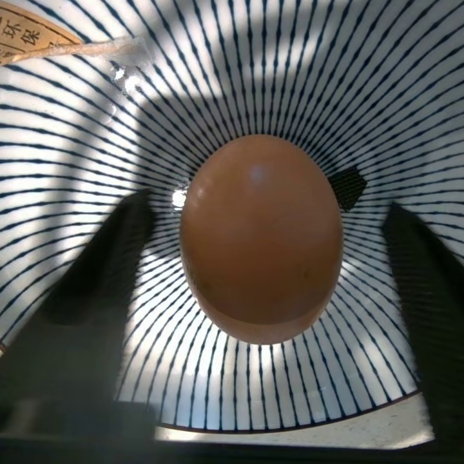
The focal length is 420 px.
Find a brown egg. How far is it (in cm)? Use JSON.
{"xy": [260, 245], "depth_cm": 9.8}
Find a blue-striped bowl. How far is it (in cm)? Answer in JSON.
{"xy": [27, 160], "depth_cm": 11.2}
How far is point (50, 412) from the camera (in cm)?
6.3
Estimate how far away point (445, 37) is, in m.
0.107
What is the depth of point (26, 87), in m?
0.100
